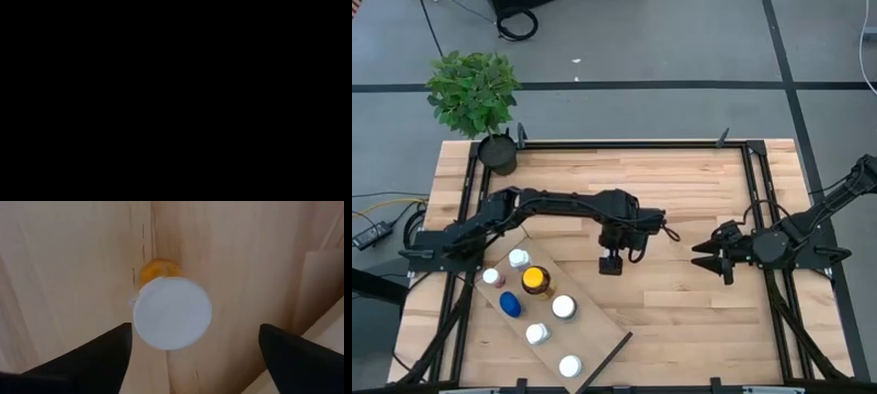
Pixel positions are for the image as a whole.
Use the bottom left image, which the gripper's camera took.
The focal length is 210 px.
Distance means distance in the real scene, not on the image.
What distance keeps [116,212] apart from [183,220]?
5.0cm

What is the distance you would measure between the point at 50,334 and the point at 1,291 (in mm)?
47

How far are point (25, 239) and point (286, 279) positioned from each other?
0.219 metres

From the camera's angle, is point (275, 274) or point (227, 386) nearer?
point (275, 274)

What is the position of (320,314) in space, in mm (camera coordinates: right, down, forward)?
(162, 19, 221)

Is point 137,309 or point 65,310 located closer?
point 137,309

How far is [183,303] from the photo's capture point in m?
0.114

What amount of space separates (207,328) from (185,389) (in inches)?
3.13

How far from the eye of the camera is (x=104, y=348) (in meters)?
0.076

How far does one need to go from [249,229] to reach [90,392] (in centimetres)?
16.3

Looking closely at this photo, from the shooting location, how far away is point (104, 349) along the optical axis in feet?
0.244

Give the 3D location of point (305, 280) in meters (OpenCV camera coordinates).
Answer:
(0.132, -0.017, 0.201)

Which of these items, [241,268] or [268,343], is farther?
[241,268]

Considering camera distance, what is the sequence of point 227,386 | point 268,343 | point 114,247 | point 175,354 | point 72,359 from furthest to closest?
point 227,386
point 175,354
point 114,247
point 268,343
point 72,359

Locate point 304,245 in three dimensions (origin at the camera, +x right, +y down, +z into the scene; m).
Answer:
(0.121, -0.048, 0.186)

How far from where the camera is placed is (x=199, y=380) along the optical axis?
0.230m

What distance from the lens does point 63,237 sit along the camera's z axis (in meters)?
0.153

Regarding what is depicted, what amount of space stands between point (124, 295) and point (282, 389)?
132 millimetres

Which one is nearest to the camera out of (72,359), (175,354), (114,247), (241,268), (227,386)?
(72,359)

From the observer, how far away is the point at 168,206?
15.5 cm

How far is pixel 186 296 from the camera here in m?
0.113

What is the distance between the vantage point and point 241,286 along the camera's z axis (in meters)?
0.192

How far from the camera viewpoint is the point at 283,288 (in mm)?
200
